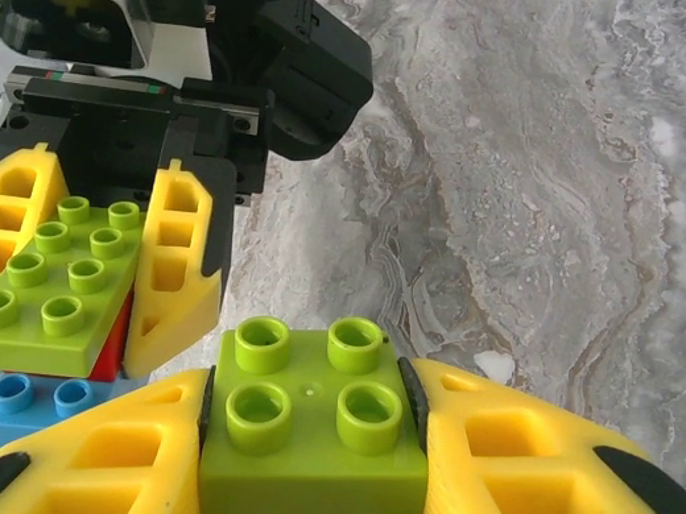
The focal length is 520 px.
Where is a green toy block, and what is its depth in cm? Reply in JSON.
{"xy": [44, 319], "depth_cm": 11.9}
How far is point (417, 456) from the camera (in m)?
0.068
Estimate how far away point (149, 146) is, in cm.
19.0
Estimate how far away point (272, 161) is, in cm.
41.3
